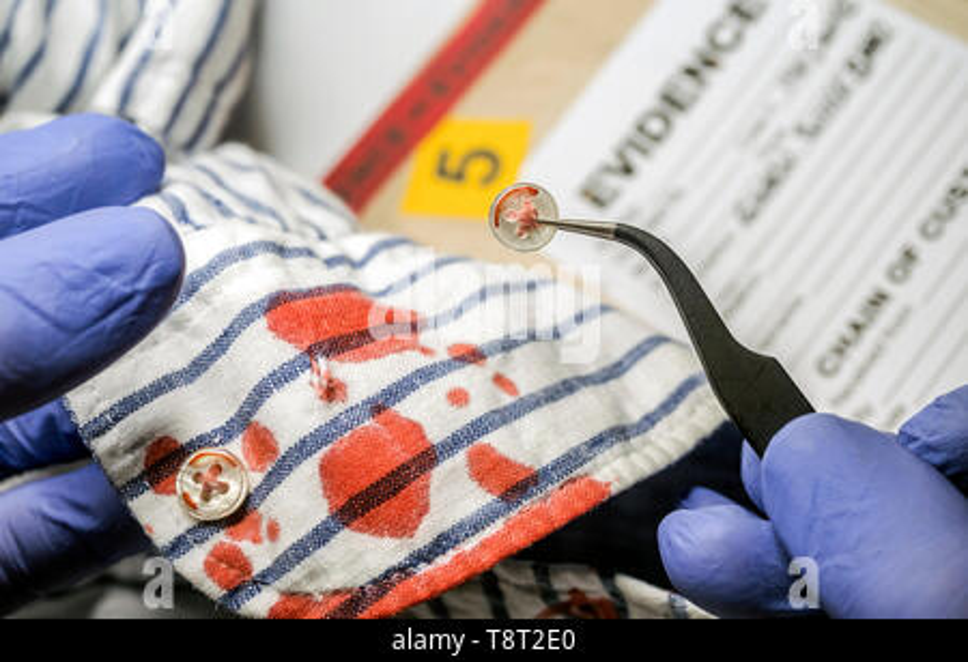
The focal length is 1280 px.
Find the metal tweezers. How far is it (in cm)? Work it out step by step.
Location: (715, 342)
Opposite edges: (594, 222), (786, 424)
Apparent span = sqrt((786 - 594)**2 + (424 - 222)**2) = 279 px
Physical span ~ 4.6 cm
Distance = focal length * physical span / apparent span = 1280 * 4.6 / 279 = 21.1 cm
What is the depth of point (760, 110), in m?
0.285
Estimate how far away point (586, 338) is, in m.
0.253
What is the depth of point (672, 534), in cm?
22.1
